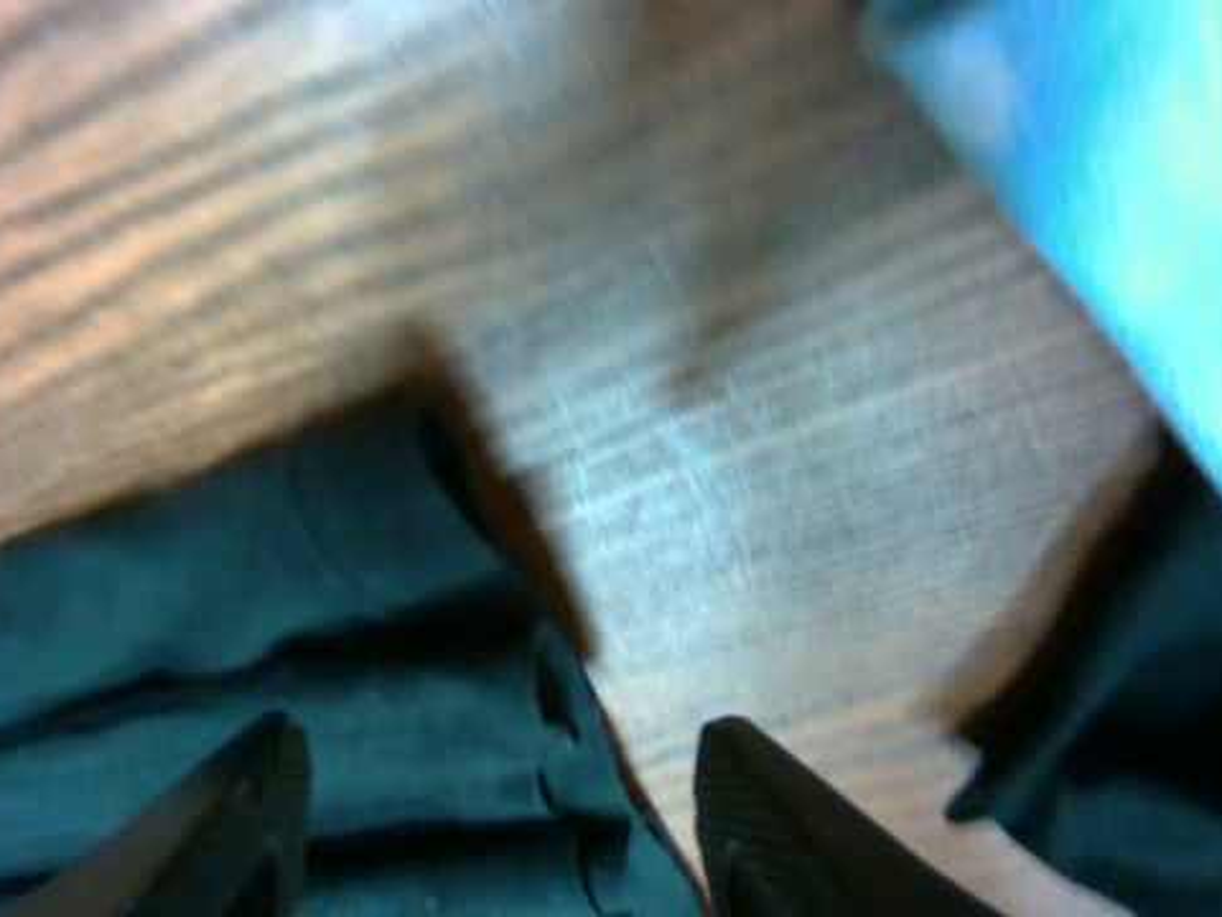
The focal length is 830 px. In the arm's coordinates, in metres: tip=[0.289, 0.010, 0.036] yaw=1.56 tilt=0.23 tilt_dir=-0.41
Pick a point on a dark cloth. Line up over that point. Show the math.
Dark cloth: pixel (1149, 737)
Spot straight below the gripper: (525, 514)
Gap right in the picture: about 0.096 m
Gap up in the picture: about -0.024 m
Picture right, in the arm's axes = (cos(yaw), sin(yaw)) = (cos(1.56), sin(1.56)) = (0.011, 1.000)
Picture up, in the arm's axes = (-sin(yaw), cos(yaw)) = (-1.000, 0.011)
Move = gap right * picture right + gap up * picture up = 0.096 * (0.011, 1.000) + (-0.024) * (-1.000, 0.011) = (0.025, 0.096) m
New position = tip + move = (0.289, 0.010) + (0.025, 0.096) = (0.314, 0.106) m
Length of the move = sqrt(0.025^2 + 0.096^2) = 0.099 m
Lined up to begin with (within 0.02 m)? 0.099 >= 0.02, so no
